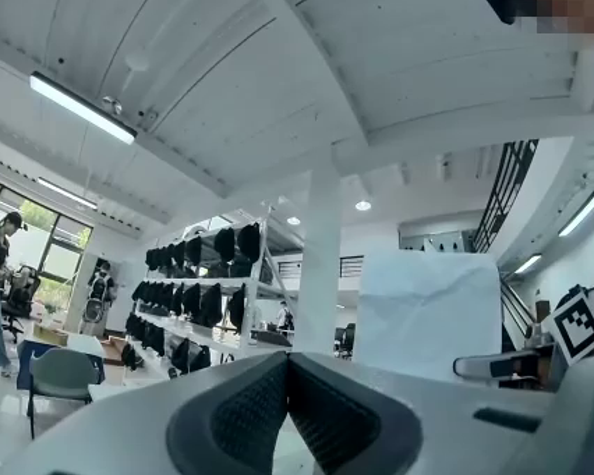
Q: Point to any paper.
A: 425,315
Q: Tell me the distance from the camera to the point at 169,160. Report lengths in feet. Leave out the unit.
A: 6.8
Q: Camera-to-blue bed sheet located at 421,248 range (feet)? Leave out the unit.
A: not found
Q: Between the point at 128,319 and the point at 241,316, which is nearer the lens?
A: point at 241,316
